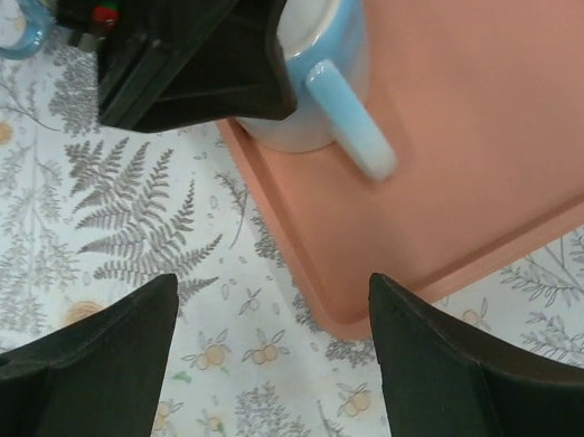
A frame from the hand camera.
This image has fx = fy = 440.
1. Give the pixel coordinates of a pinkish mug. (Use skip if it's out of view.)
skip
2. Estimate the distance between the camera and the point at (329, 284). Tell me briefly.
252 millimeters.
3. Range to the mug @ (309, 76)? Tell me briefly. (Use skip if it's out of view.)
Estimated at 185 millimeters.
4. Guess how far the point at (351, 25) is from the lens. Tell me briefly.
Estimated at 189 millimeters.
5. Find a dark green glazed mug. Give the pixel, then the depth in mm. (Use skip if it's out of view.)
skip
